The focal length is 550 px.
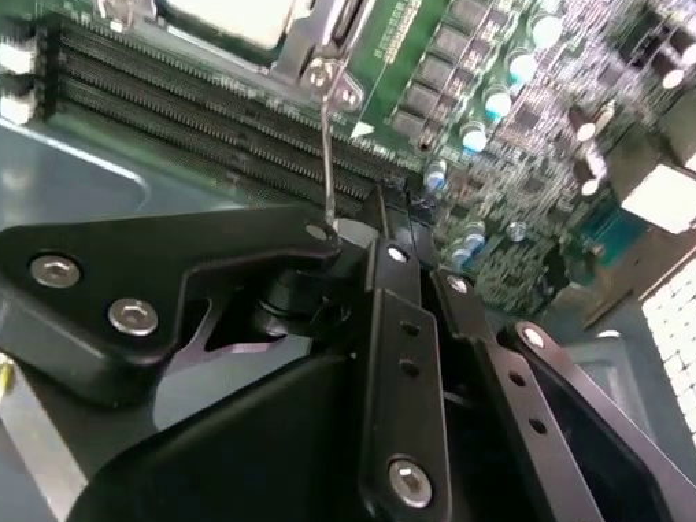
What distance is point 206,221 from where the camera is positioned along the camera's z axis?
97 mm

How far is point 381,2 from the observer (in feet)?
0.547

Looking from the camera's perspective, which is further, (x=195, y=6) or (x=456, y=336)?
(x=195, y=6)

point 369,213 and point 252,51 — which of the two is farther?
point 252,51

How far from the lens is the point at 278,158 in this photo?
207mm

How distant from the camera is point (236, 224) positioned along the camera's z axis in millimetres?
101

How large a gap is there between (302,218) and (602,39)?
0.389 feet

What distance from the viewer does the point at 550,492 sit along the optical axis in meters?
0.069

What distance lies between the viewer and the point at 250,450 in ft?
0.217

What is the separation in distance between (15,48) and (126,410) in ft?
0.518

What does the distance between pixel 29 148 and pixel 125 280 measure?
161 mm

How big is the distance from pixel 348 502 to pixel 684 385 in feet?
0.442

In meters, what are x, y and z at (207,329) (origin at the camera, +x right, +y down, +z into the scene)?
(-0.025, 0.012, 0.099)

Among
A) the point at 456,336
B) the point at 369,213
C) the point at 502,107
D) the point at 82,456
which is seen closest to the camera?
the point at 82,456

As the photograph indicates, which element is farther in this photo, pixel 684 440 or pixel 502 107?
pixel 502 107

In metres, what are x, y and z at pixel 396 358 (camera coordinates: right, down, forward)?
(0.007, 0.015, 0.082)

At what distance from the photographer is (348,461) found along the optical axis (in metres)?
0.066

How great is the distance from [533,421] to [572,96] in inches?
5.15

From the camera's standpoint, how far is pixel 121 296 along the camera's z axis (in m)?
0.073

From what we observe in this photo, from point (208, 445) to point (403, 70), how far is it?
0.148 m

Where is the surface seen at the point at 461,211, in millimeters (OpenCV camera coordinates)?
(44, -19, 213)

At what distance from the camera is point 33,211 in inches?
7.23

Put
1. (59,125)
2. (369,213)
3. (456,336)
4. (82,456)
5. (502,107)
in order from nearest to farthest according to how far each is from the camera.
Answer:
(82,456) → (456,336) → (369,213) → (502,107) → (59,125)
